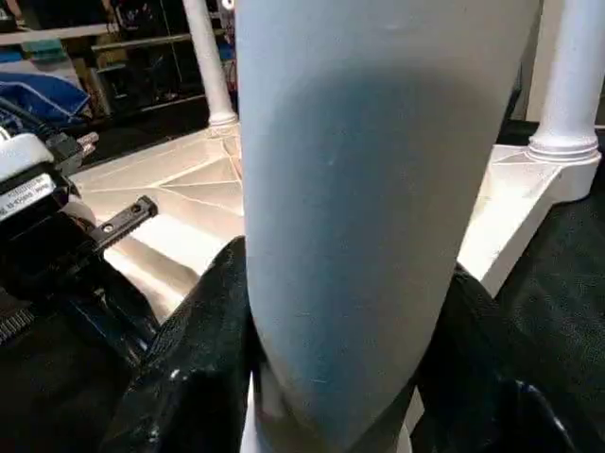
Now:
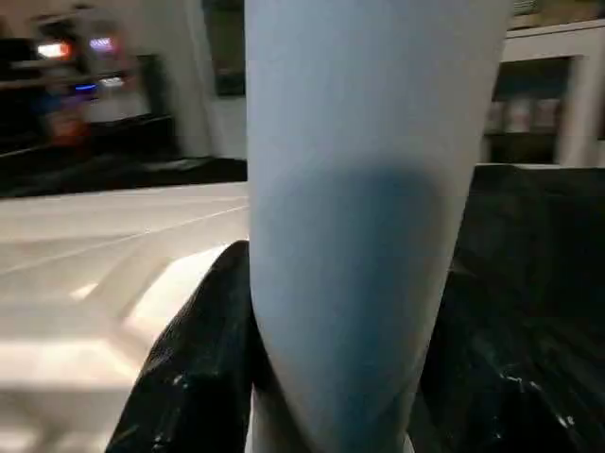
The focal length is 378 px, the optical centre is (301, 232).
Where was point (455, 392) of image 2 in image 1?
on the gripper
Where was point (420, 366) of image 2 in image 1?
on the gripper
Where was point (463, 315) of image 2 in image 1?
on the gripper
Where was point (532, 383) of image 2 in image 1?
on the gripper
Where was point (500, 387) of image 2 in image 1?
on the gripper
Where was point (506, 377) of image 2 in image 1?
on the gripper
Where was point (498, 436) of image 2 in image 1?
on the gripper
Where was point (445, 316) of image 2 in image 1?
on the gripper
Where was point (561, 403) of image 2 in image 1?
on the gripper
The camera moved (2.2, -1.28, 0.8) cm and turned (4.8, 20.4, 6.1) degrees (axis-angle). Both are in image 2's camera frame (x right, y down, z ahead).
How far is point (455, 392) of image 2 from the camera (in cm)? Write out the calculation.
In image 1: it moves with the camera, so can't triangulate
Depth by eye ≈ 6.5 cm
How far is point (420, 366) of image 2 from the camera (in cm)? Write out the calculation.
In image 1: it moves with the camera, so can't triangulate
Depth by eye ≈ 7.2 cm
